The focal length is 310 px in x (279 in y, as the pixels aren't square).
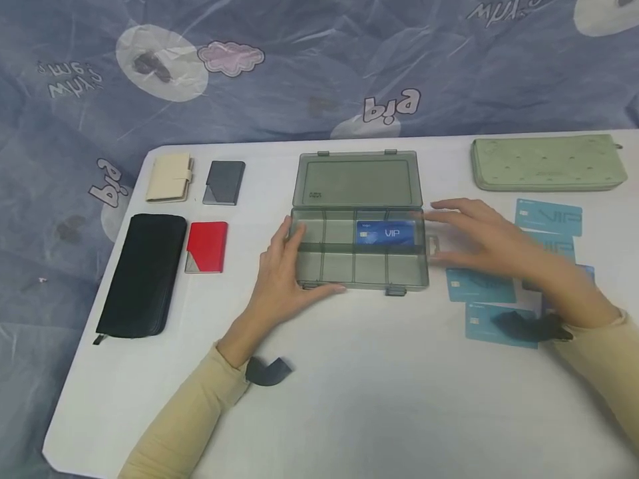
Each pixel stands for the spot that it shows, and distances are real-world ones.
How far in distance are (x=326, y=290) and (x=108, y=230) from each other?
1.433 ft

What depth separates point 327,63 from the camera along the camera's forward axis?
458 mm

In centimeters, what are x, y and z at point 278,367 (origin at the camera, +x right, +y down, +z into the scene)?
(-5.4, 18.8, 41.1)

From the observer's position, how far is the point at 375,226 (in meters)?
0.50

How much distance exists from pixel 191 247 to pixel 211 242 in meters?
0.03

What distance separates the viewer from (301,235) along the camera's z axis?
44.9 centimetres

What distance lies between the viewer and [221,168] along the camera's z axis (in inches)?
22.64

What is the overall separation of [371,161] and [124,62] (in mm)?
413

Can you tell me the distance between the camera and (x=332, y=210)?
51.0cm

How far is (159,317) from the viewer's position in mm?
458

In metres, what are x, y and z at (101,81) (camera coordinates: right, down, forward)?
(-0.348, -0.281, 0.482)

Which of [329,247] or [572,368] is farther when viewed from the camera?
[329,247]

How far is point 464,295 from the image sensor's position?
446 millimetres

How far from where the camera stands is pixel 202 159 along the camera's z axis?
59.6 cm

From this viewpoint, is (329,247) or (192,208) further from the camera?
(192,208)

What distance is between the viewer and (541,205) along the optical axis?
1.615 ft

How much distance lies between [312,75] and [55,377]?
639 millimetres

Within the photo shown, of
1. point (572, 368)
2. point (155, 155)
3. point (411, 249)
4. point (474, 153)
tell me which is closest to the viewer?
point (572, 368)

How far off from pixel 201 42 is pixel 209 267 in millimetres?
361

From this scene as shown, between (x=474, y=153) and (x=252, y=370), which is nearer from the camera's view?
(x=252, y=370)

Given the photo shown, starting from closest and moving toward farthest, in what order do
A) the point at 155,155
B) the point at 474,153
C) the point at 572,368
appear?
the point at 572,368 < the point at 474,153 < the point at 155,155

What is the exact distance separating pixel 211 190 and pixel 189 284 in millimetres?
189

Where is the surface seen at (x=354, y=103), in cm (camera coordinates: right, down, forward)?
(5.9, -25.5, 53.6)
